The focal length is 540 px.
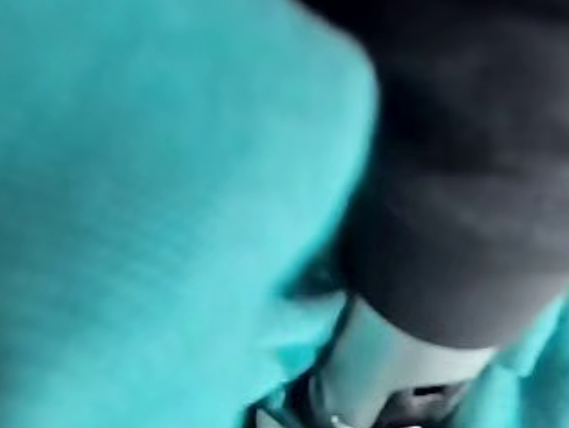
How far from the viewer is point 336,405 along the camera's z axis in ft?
0.26

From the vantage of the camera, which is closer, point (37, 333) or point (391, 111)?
point (37, 333)

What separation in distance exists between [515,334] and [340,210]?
0.101 feet

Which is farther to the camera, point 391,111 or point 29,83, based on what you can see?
point 391,111

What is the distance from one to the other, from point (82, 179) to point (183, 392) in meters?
0.02

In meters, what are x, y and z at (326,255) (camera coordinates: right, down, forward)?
(0.005, 0.005, 0.069)

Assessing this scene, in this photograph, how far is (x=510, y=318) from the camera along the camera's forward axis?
0.07 metres

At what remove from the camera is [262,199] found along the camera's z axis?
0.05 m

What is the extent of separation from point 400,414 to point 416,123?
0.04 metres

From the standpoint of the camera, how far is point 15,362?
1.60 inches

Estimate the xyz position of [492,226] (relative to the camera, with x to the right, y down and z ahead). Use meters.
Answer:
(0.024, 0.001, 0.062)

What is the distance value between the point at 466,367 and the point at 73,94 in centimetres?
5.8

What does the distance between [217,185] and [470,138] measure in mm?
30

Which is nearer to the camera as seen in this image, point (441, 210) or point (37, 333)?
point (37, 333)

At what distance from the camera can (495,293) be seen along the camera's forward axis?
2.59 inches

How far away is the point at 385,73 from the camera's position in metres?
0.06

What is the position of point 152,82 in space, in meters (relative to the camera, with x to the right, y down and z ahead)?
(-0.011, -0.011, 0.047)

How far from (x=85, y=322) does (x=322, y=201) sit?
0.087 ft

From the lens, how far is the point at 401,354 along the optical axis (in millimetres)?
71

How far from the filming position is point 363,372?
7.4 centimetres

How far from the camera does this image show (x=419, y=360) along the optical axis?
71 mm
